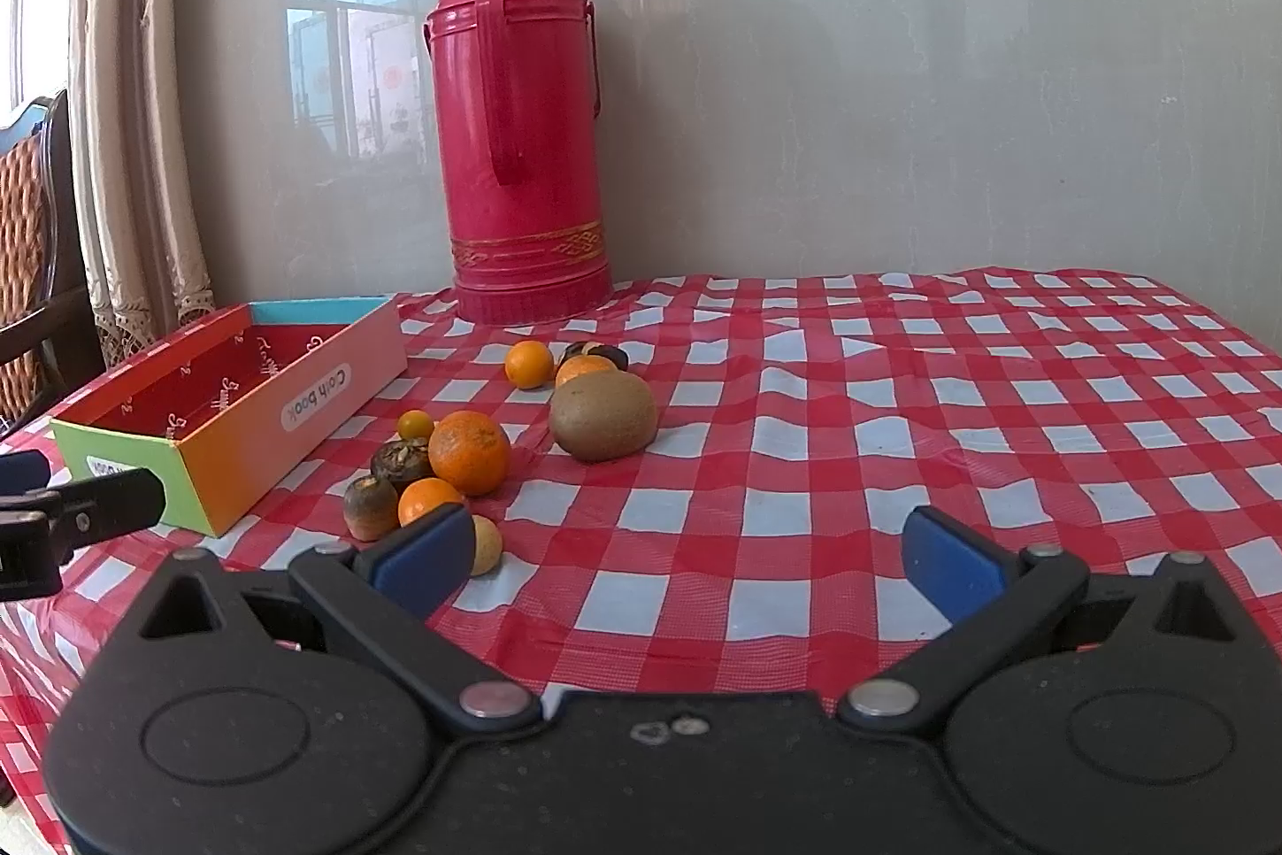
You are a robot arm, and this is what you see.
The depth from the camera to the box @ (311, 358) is 14.3 inches.
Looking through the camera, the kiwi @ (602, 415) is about 13.2 inches away.
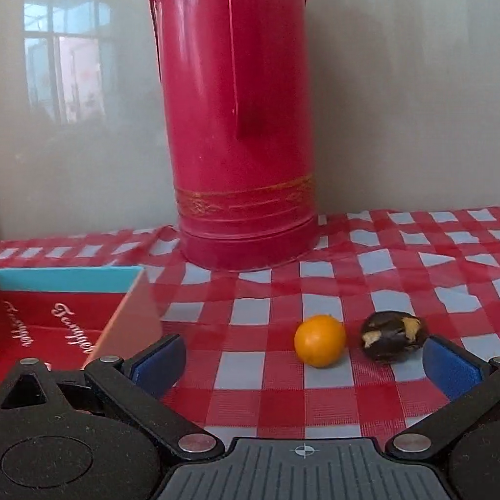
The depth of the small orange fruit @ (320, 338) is 8.6 inches.
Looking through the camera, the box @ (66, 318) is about 10.0 inches away.
